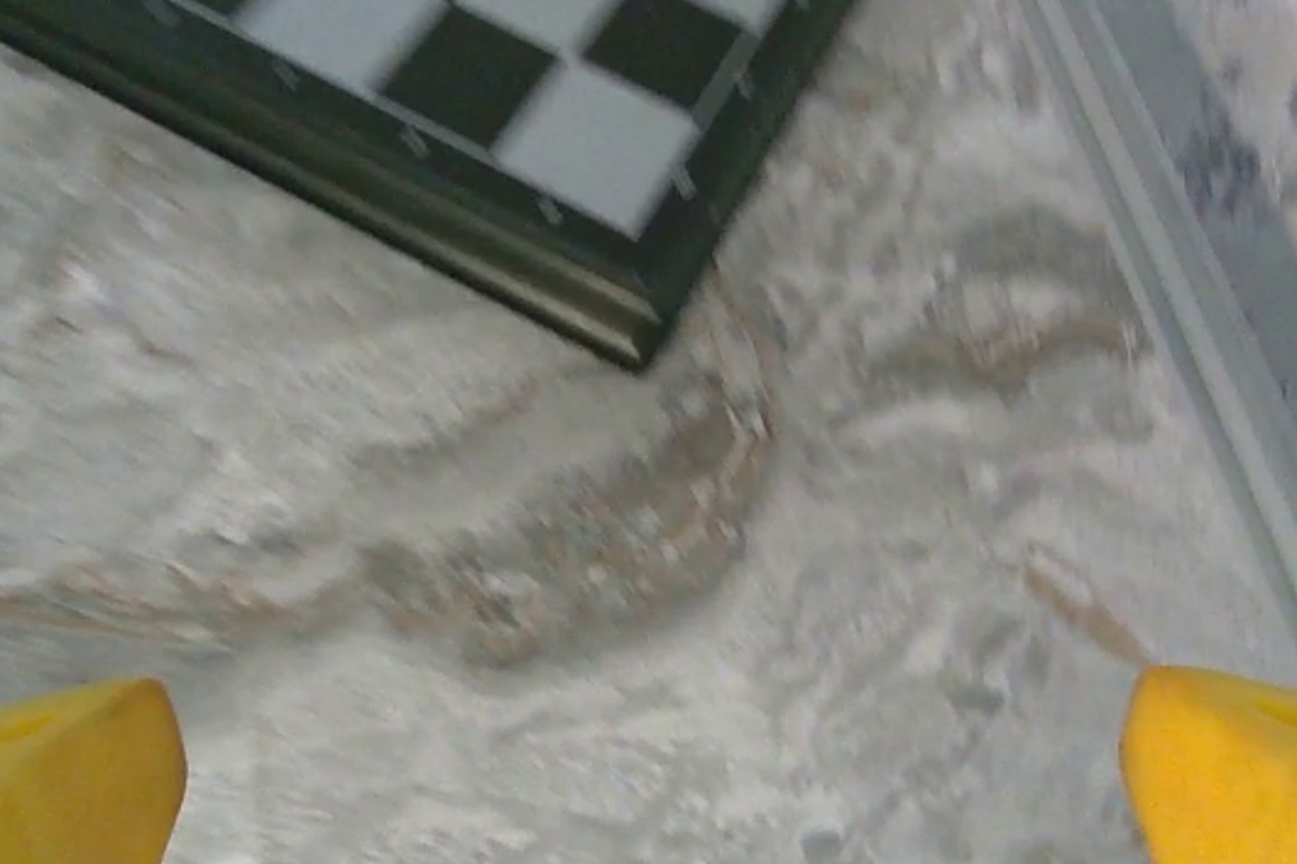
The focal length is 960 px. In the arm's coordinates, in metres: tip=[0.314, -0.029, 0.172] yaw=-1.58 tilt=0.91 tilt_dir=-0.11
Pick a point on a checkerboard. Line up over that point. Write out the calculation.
Checkerboard: at (468, 42)
Where the gripper would land: (581, 790)
Offset right in the image ≈ -0.036 m
Offset up in the image ≈ 0.185 m
Image right, in the arm's axes = (cos(yaw), sin(yaw)) = (cos(-1.58), sin(-1.58)) = (-0.009, -1.000)
Image up, in the arm's axes = (-sin(yaw), cos(yaw)) = (1.000, -0.009)
Move = offset right × image right + offset up × image up = -0.036 × (-0.009, -1.000) + 0.185 × (1.000, -0.009) = (0.185, 0.034) m
New position = tip + move = (0.314, -0.029) + (0.185, 0.034) = (0.499, 0.005) m
Distance to move = √(0.185² + 0.034²) = 0.188 m
Lined up before the move (within 0.02 m)? 0.188 ≥ 0.02, so no
